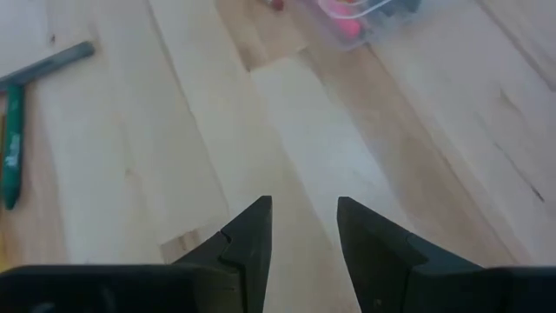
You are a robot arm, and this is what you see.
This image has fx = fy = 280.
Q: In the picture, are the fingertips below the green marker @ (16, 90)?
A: yes
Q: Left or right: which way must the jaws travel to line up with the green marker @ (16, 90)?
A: left
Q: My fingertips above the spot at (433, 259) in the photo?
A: yes
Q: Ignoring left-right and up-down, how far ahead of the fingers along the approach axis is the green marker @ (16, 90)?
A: about 4.0 in
